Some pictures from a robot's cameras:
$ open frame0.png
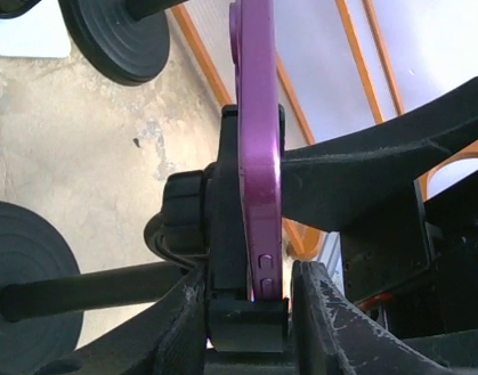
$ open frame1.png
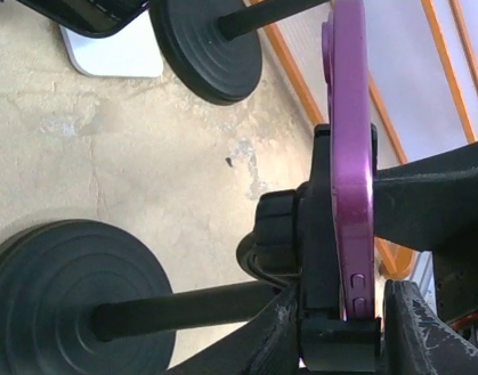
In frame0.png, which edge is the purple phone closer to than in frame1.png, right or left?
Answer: left
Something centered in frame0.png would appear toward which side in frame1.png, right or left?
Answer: right
